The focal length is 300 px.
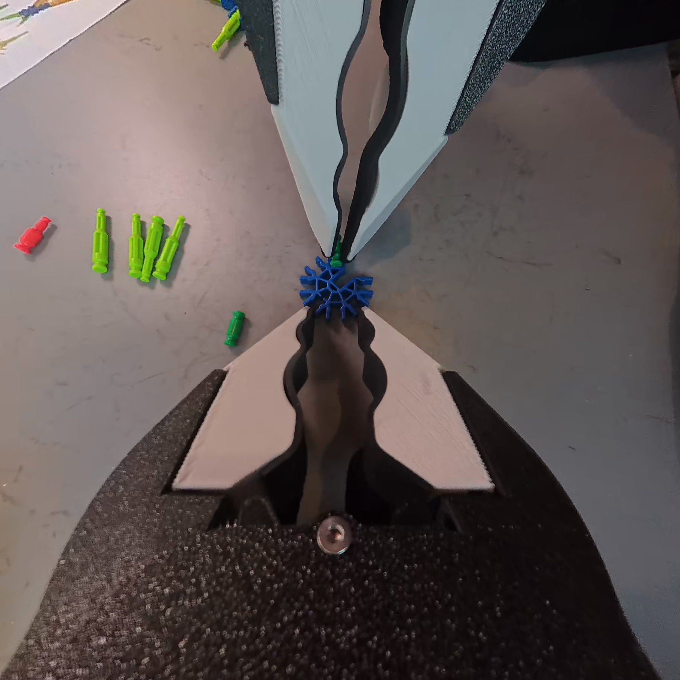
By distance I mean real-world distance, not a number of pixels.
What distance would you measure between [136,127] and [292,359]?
195mm

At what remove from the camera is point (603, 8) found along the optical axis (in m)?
0.193

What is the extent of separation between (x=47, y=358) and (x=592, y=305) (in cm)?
27.6

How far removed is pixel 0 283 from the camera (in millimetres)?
157

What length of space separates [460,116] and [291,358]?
103 mm

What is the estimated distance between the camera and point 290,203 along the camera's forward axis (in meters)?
0.174

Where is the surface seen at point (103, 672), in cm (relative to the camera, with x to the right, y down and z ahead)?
(-3.0, 4.2, 3.8)

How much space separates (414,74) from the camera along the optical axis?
0.318 feet

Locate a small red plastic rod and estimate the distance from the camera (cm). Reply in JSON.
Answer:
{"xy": [32, 240], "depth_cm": 15.9}

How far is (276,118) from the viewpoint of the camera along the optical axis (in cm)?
10.3

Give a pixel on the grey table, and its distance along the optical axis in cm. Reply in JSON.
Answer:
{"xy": [525, 295], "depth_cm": 15.9}

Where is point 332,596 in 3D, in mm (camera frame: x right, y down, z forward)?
(-1, 38, 44)

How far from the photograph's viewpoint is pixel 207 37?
0.209 meters

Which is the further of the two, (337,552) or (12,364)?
(12,364)

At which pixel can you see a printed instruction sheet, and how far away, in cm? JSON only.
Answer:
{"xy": [27, 31], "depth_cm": 20.7}

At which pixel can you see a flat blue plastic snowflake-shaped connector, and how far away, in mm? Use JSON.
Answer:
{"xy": [335, 287], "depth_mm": 153}

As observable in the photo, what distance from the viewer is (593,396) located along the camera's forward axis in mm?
145

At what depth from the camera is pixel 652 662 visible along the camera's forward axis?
0.380 ft

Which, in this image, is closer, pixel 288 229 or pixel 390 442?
pixel 390 442

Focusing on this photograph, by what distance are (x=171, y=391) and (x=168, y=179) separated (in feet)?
0.406

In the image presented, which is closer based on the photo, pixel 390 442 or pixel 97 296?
pixel 390 442
